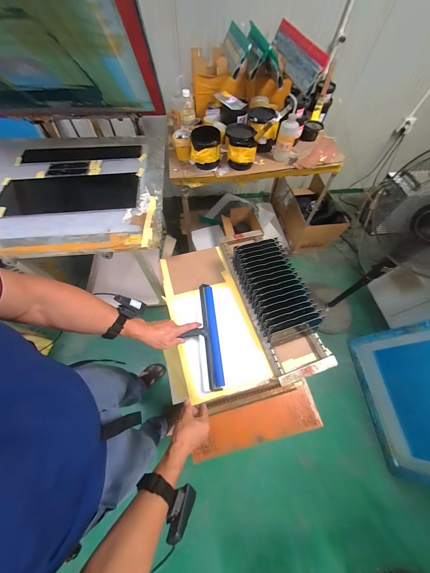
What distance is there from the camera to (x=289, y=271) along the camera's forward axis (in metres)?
0.622

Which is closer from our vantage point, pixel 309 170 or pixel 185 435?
pixel 185 435

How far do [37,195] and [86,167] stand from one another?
0.438 m

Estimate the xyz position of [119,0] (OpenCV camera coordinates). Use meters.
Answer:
(-0.217, -0.654, 0.452)

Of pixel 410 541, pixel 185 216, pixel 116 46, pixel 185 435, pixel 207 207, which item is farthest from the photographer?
pixel 207 207

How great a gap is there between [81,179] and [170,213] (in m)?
0.789

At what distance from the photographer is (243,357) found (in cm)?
60.7

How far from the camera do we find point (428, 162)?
4.794ft

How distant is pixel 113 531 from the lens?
0.959 feet

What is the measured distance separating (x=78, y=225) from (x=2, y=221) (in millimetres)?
252

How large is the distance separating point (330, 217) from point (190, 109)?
1206 millimetres

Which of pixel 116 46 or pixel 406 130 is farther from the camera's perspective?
pixel 406 130

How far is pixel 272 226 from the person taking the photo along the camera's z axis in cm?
170.3

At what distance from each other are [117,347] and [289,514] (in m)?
1.303

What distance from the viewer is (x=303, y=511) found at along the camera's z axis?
39.41 inches

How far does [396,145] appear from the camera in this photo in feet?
5.624

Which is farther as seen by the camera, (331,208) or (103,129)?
(331,208)

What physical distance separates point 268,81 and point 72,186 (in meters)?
1.161

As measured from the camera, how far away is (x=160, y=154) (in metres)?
0.883

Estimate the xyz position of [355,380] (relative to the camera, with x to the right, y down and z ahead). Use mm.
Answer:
(905, 603, 1270)

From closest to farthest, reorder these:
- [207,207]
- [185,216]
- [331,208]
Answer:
[331,208] < [185,216] < [207,207]

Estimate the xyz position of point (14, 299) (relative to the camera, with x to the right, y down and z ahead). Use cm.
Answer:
(-30.3, 1.9, 29.8)

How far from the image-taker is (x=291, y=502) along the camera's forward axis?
1030 mm
